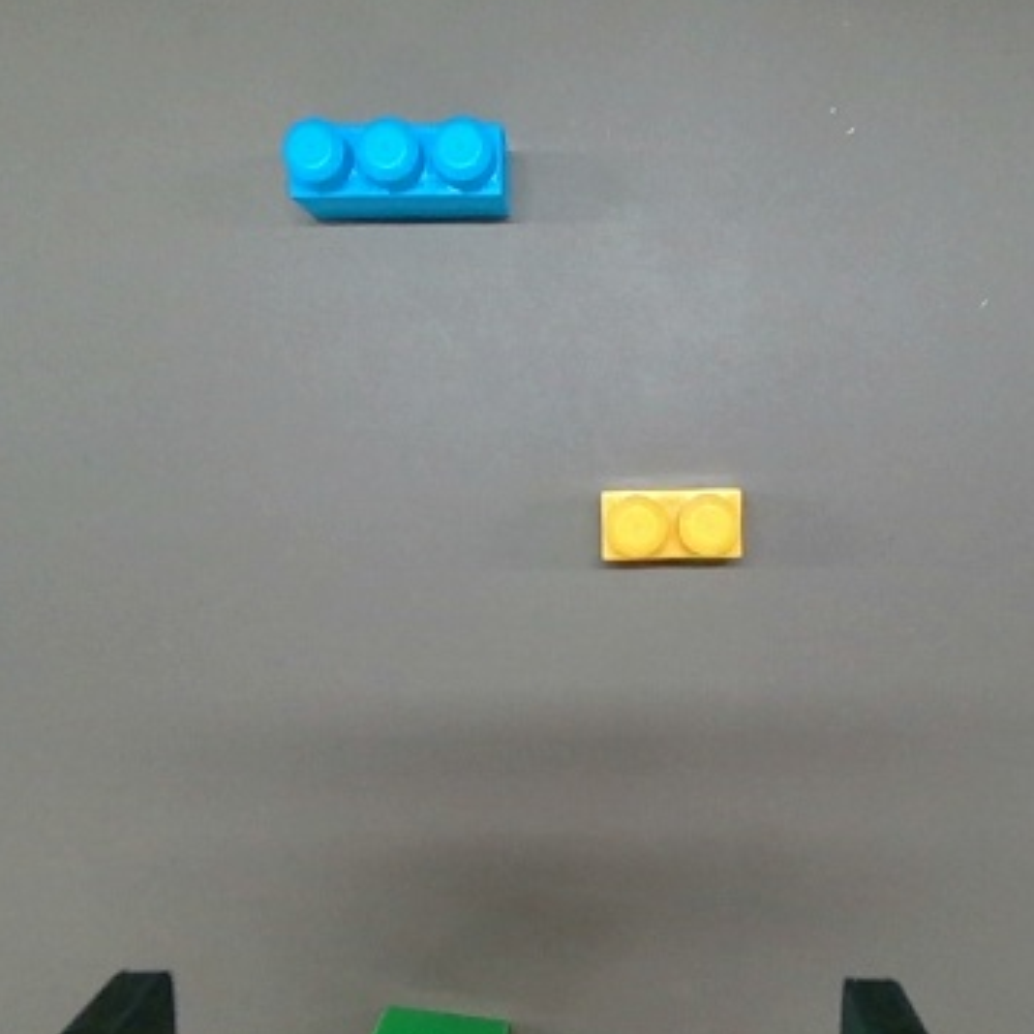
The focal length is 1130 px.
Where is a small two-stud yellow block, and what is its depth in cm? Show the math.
Location: (649, 527)
Endpoints: (602, 525), (739, 525)
Size in pixels = 739 - 602 = 137 px
Physical size ~ 6.0 cm
Distance = focal length * physical size / size in pixels = 1130 * 6.0 / 137 = 49.5 cm
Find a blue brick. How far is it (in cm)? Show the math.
Location: (384, 169)
Endpoints: (288, 168), (506, 168)
Size in pixels = 506 - 288 = 218 px
Physical size ~ 9.4 cm
Distance = focal length * physical size / size in pixels = 1130 * 9.4 / 218 = 48.7 cm
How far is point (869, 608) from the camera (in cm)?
54.0
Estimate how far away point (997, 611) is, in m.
0.539
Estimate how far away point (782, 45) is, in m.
0.518
